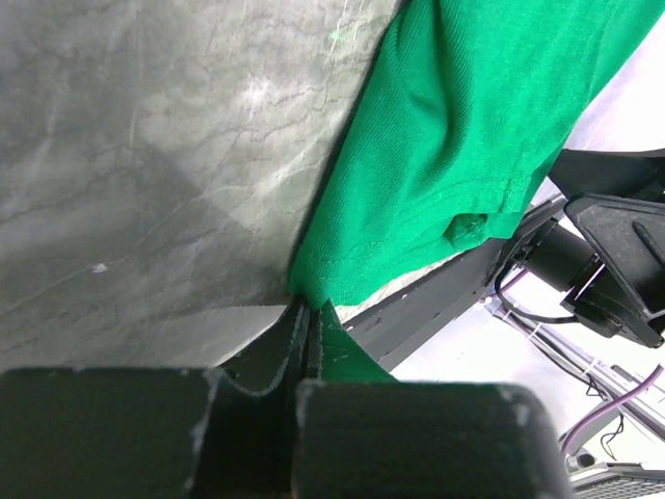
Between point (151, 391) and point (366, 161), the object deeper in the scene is point (366, 161).
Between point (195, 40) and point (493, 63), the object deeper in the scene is point (493, 63).
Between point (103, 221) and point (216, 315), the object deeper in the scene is point (216, 315).
